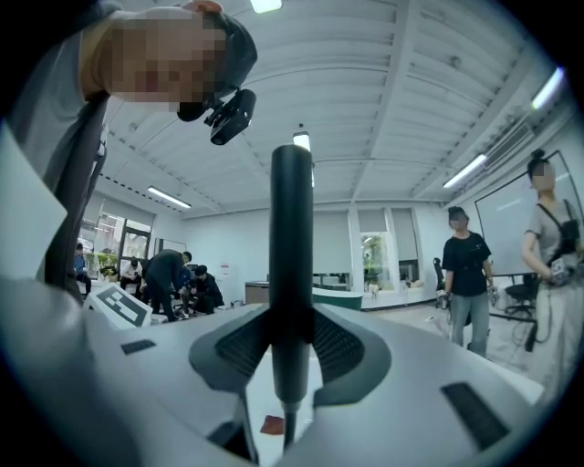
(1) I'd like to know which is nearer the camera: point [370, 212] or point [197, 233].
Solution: Point [370, 212]
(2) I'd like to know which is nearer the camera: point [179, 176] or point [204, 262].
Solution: Point [179, 176]
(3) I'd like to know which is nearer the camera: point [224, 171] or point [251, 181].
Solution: Point [224, 171]
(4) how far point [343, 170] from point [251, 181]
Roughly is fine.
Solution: 1.9 m
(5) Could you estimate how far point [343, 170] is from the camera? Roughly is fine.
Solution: 2.4 m
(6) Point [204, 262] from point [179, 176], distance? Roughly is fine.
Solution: 2.4 m
